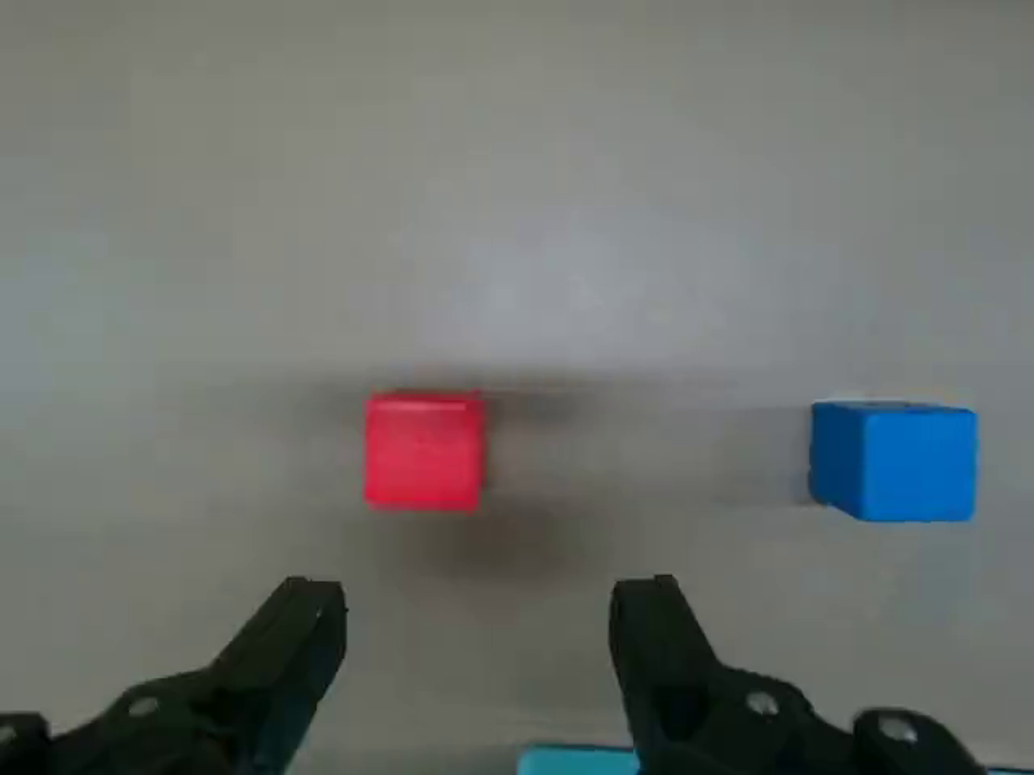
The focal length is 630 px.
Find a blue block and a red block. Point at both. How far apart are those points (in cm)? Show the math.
Blue block: pixel (892, 460), depth ≈ 26.8 cm
Red block: pixel (425, 436), depth ≈ 27.3 cm
Offset across the image ≈ 20.2 cm
Depth offset = 27.3 − 26.8 = 0.5 cm
Straight-line distance = √(offset across the image² + depth offset²) = √(20.2² + 0.5²) = 20.2 cm
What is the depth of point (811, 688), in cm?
32.7
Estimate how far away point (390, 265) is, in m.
0.315
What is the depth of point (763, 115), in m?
0.306
